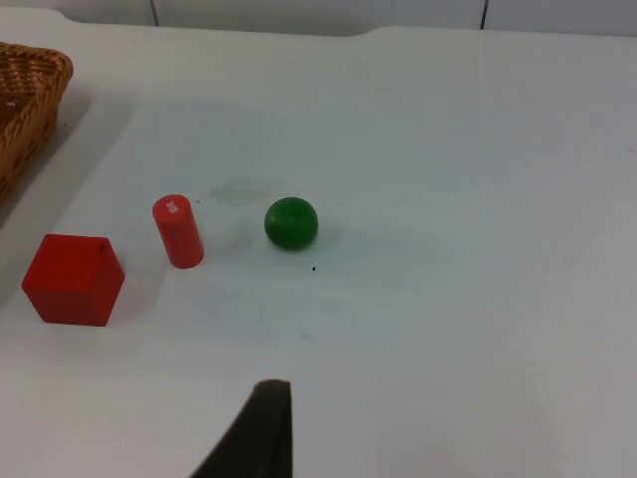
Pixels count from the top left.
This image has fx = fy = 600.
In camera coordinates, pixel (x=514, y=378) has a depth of 42.6 cm.
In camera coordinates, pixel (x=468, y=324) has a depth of 45.7 cm.
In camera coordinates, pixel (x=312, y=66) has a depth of 68.4 cm.
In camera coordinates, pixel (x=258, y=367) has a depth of 43.8 cm.
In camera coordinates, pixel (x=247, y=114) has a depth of 63.1 cm.
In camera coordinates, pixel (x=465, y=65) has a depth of 67.8 cm.
